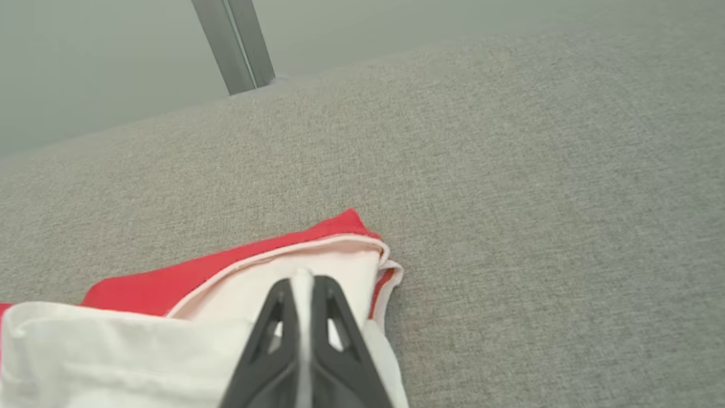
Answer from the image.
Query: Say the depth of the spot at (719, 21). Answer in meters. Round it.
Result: Roughly 0.32 m
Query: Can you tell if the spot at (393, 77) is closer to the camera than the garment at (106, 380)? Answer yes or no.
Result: No
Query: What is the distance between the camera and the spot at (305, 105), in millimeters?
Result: Roughly 323 mm
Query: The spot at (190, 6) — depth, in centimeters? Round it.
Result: Roughly 57 cm
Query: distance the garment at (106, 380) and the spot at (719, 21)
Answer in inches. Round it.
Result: Roughly 15 in
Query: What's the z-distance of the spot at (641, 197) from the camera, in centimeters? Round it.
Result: Roughly 21 cm
